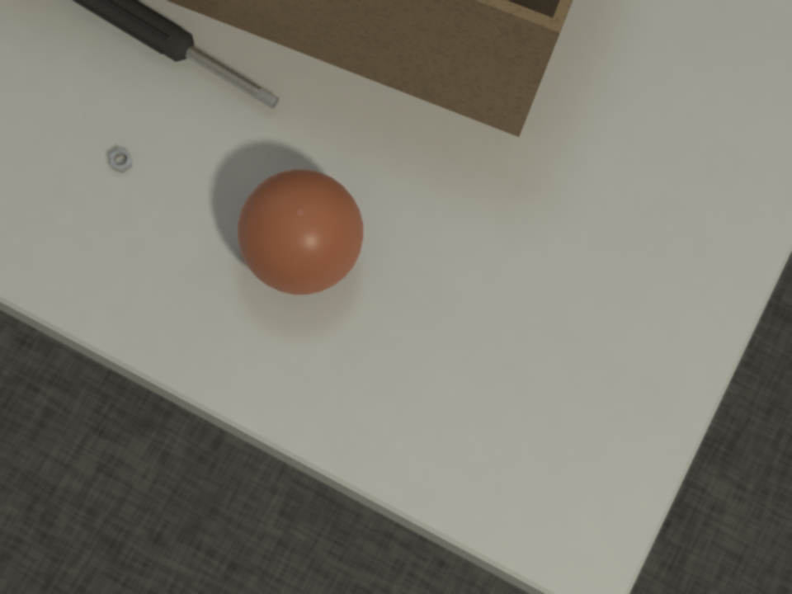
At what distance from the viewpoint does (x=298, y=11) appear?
0.689 meters

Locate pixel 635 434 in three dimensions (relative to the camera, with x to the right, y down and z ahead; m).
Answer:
(0.110, 0.063, 0.695)

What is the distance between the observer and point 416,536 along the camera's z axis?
5.147ft

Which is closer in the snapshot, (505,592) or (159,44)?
(159,44)

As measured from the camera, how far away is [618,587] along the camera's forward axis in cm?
67.7

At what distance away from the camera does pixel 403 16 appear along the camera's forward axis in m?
0.654

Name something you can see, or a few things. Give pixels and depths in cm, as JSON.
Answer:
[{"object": "ball", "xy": [300, 232], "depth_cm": 65.2}]

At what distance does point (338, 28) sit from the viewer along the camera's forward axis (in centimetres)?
69.0

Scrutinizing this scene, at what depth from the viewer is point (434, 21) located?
2.120 feet

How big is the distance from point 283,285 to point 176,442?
0.941m

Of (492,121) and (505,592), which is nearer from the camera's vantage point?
(492,121)

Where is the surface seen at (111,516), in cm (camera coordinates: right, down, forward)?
(-29.3, 22.7, 155.5)

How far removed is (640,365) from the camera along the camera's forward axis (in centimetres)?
70.4

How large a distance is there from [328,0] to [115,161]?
0.431 ft

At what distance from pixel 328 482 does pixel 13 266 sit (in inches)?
6.95

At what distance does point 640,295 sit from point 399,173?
0.420ft

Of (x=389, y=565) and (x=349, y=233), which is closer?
(x=349, y=233)

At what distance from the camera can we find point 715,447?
1612 millimetres
